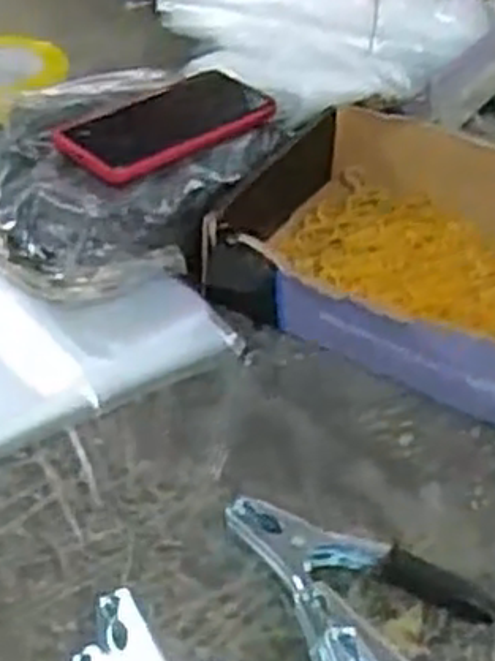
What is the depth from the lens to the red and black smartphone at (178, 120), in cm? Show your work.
Edge pixels: (75, 164), (261, 91)
Actual size across the view ~ 15.1 cm
Apparent size = sqrt((261 - 75)**2 + (164 - 91)**2) = 200 px
Focal length ~ 1030 px
Distance = focal length * actual size / apparent size = 1030 * 15.1 / 200 = 77.8 cm
